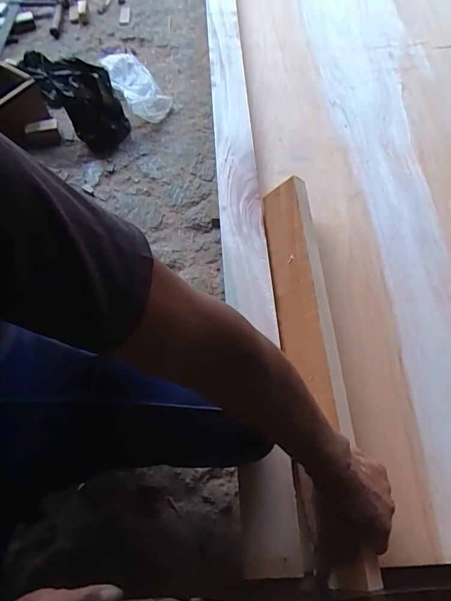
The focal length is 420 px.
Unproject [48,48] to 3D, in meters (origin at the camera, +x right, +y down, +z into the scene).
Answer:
(-0.492, -0.703, 1.166)

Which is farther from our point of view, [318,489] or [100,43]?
[100,43]

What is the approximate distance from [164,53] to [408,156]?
71.2 centimetres

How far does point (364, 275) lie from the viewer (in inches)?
28.17

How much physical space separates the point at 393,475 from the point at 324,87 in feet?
2.690

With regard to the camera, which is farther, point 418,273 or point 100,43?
point 100,43

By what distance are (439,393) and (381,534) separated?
0.246 m

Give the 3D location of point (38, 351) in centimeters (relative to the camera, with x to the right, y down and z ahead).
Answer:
(-20.2, 5.5, 45.1)

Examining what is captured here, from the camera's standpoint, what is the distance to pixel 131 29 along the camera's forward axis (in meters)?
1.165

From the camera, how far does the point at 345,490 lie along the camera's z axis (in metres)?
0.444

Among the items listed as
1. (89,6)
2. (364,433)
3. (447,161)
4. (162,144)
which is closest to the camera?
(364,433)

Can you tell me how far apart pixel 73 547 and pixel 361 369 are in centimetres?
49.7

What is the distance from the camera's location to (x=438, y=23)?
100.8 centimetres

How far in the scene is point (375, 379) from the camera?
62.5 cm

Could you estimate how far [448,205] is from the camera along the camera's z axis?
0.778 meters

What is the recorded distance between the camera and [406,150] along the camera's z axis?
840 mm

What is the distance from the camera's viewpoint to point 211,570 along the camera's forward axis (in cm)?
58.2

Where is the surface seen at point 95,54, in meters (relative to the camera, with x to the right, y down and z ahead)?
(-0.356, -0.674, 1.146)

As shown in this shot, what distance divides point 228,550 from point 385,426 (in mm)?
283

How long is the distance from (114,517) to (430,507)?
17.42 inches

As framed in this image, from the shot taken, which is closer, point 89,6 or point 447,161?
point 447,161

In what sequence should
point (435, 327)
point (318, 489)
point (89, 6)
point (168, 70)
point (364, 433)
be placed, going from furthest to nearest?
point (89, 6) > point (168, 70) > point (435, 327) > point (364, 433) > point (318, 489)

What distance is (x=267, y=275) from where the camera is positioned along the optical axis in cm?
68.4
